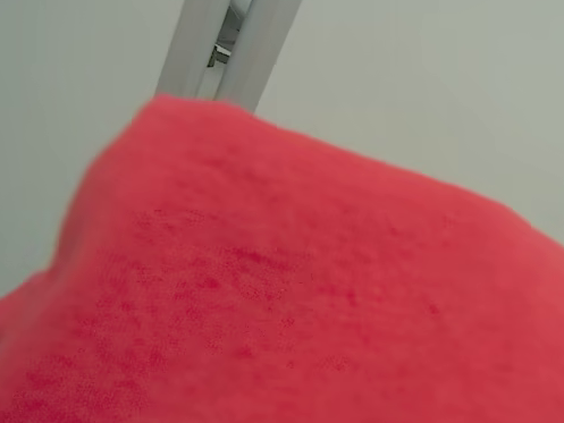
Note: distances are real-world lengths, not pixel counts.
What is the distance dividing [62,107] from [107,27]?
0.079 meters

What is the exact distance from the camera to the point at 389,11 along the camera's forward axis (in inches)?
20.22

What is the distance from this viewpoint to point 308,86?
53.9 centimetres

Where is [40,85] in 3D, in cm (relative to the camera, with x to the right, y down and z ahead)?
(-19.4, -10.1, 50.1)

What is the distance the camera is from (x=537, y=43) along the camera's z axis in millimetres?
554

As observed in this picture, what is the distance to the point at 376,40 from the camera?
52.6 centimetres

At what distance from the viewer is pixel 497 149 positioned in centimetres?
61.3

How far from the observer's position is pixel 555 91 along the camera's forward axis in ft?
1.926

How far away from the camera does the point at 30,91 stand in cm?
50.2

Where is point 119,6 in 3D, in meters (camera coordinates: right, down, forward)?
(-0.125, -0.162, 0.480)

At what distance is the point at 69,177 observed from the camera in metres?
0.546

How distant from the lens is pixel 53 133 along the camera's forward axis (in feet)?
1.715

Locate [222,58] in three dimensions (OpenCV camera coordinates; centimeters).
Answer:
(-4.9, -13.4, 51.9)
